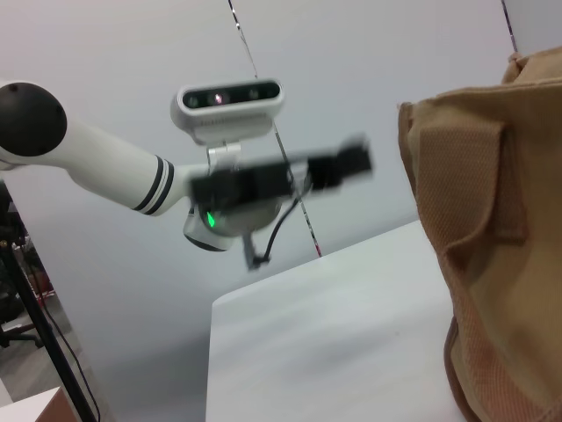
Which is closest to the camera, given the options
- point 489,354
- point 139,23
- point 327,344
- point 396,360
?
point 489,354

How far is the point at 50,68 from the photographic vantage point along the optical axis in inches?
31.22

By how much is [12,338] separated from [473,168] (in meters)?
3.621

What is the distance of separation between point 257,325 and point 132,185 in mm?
262

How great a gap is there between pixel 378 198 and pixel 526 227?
580mm

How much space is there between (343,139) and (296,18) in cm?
19.7

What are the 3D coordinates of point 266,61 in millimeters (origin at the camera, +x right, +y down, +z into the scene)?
(-32, -231, 821)

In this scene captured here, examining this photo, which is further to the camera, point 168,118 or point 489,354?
point 168,118

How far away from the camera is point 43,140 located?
450 mm

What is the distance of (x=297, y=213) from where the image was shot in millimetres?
866

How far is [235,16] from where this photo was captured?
2.648 ft

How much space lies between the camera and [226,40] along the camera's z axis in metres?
0.811

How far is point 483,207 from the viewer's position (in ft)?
0.976

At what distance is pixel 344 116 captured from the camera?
846 millimetres

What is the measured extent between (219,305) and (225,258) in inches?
3.04

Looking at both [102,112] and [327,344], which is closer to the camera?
[327,344]

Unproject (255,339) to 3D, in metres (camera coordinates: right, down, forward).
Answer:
(-0.038, 0.153, 0.637)

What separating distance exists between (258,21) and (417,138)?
572mm

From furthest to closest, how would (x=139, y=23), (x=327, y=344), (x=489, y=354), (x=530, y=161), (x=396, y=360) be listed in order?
(x=139, y=23) → (x=327, y=344) → (x=396, y=360) → (x=489, y=354) → (x=530, y=161)

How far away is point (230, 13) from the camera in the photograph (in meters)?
0.805

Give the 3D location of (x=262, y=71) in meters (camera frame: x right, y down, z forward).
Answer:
(-0.037, -0.217, 0.823)

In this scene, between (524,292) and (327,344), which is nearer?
(524,292)

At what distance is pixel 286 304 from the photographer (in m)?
0.714
